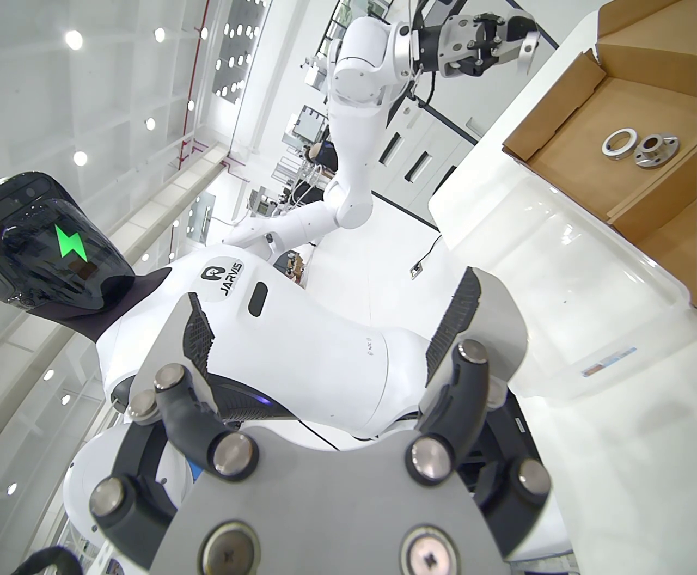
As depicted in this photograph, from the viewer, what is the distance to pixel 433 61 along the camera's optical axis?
35.3 cm

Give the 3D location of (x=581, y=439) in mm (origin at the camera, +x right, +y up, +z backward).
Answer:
(310, -200, -298)

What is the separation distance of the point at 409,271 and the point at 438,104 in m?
1.392

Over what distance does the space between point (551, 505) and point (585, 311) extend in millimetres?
259

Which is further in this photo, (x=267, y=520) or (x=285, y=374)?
(x=285, y=374)

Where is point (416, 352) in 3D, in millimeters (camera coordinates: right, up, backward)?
(158, -144, -509)

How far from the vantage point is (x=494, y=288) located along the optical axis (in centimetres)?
8.5

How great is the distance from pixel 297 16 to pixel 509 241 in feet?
16.858

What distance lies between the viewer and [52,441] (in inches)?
137.01

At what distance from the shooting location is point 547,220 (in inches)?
17.77

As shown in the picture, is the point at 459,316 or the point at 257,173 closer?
the point at 459,316

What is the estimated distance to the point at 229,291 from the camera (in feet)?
1.249

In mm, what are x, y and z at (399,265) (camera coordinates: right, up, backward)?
(566, 116, -2310)

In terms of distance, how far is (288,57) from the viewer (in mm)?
3920

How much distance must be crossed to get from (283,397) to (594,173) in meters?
0.624

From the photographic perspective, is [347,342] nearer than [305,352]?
No

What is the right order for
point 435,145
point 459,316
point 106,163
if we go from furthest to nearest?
point 106,163
point 435,145
point 459,316

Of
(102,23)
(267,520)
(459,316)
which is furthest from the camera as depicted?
(102,23)

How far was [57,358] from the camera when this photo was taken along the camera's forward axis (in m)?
3.140

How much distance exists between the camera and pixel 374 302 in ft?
8.332

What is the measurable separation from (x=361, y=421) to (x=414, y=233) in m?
2.045

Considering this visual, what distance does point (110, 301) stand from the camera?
40.3cm

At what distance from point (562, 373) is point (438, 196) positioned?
0.669 meters
